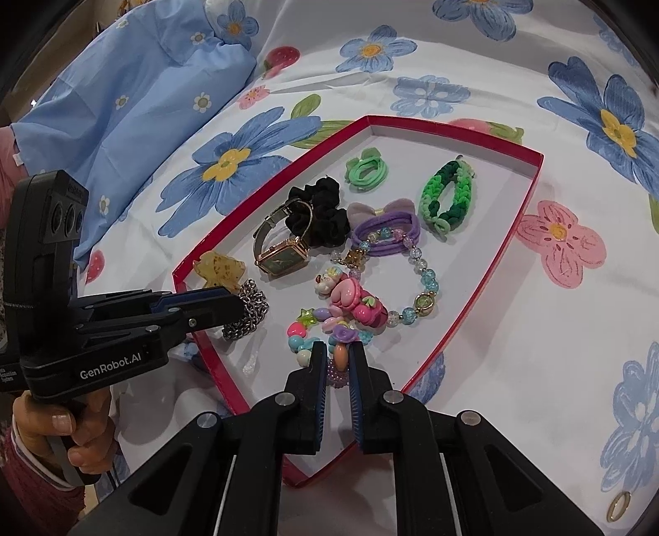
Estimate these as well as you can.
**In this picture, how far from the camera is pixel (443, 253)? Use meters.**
about 0.158 meters

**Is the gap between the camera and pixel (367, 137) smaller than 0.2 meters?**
no

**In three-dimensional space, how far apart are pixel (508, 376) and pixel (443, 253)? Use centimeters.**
about 8.9 centimeters

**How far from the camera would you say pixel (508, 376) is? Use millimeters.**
about 103 millimeters

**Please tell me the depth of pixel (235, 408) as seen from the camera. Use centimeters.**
about 11.6 centimeters

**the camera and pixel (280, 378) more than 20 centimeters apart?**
no

